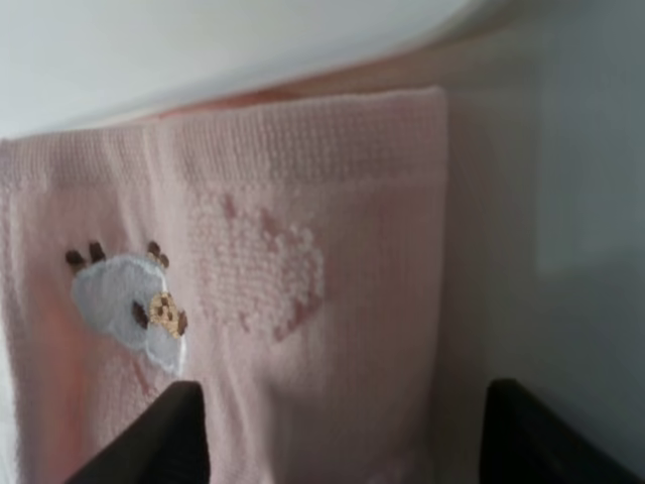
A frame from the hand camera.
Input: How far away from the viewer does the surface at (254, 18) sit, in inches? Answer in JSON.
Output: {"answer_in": 5.9}
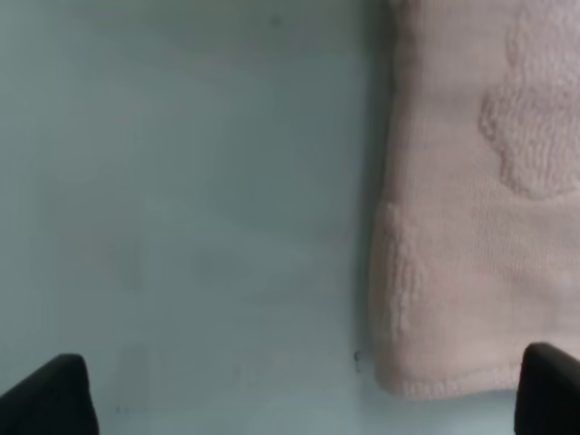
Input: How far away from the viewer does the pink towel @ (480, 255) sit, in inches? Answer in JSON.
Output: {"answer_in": 5.9}
